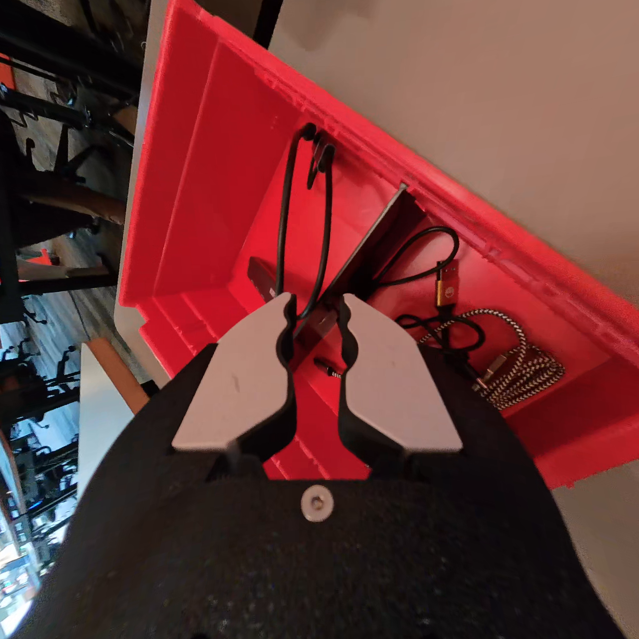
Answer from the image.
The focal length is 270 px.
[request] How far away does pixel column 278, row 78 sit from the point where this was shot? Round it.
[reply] About 11 cm from the camera.
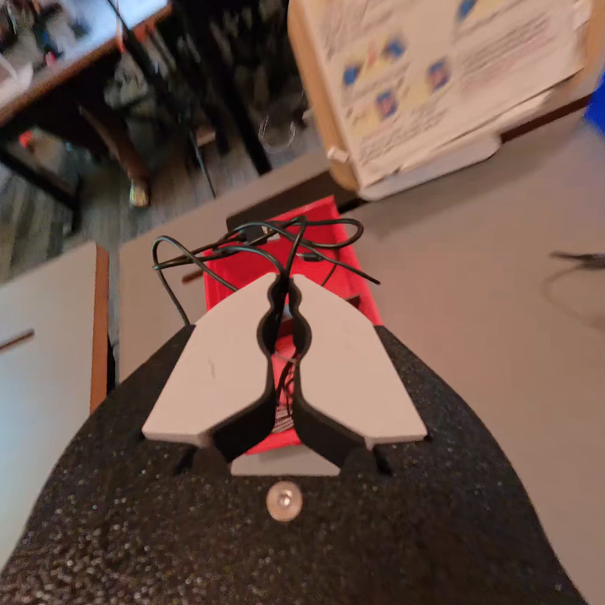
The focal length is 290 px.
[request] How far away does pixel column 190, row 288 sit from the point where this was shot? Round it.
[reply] About 55 cm from the camera.
